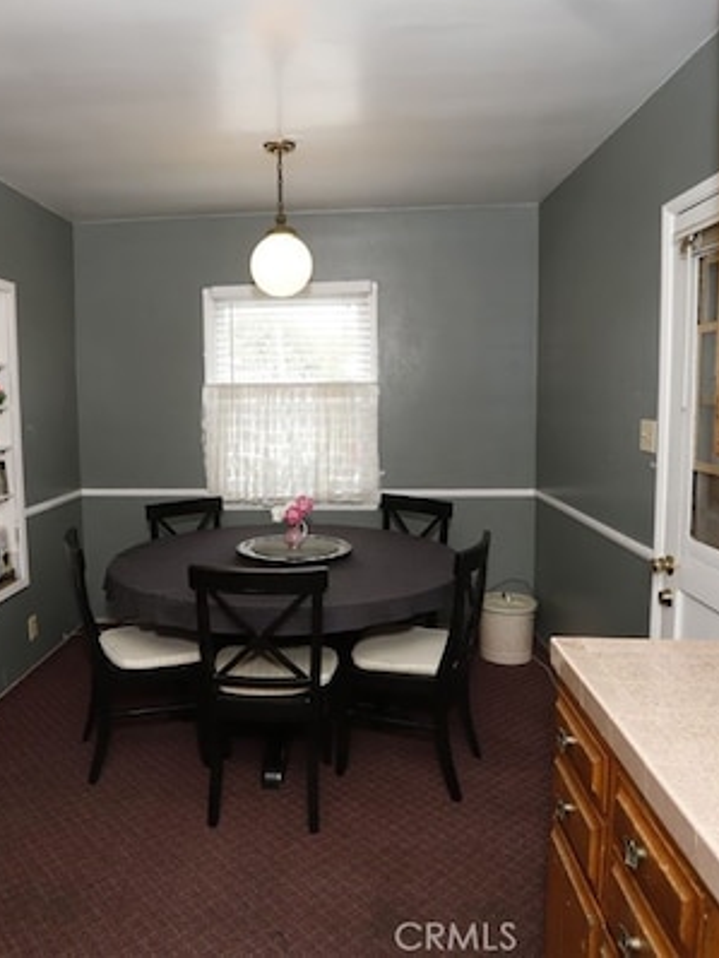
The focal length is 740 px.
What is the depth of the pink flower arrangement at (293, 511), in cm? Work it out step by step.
Endpoints: (271, 511), (313, 511)
Real size ≈ 18.2 cm
Apparent size = 313 − 271 = 42 px
Depth = focal length × real size / apparent size = 740 × 18.2 / 42 = 320.7 cm
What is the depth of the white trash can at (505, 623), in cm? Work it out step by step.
Endpoints: (509, 590), (509, 666)
Real size ≈ 39.7 cm
Apparent size = 666 − 590 = 76 px
Depth = focal length × real size / apparent size = 740 × 39.7 / 76 = 386.6 cm
